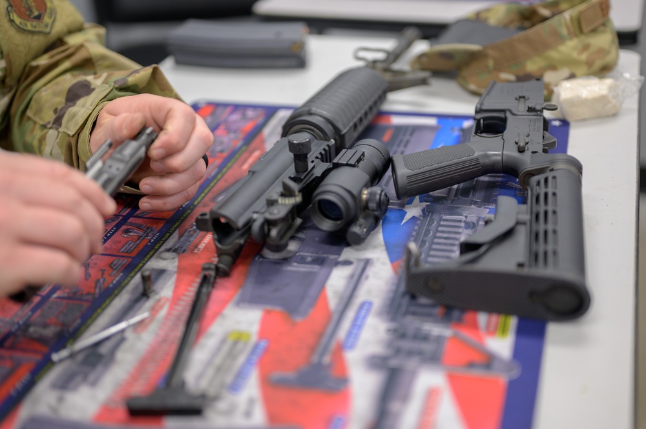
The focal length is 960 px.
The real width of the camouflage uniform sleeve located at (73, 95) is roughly 16 centimeters.
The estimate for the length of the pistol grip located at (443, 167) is 11 centimeters.
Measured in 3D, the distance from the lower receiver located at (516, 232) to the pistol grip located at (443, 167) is 13 centimeters.
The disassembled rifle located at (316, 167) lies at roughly 93 centimeters from the camera.
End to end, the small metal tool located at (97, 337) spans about 9 centimeters.
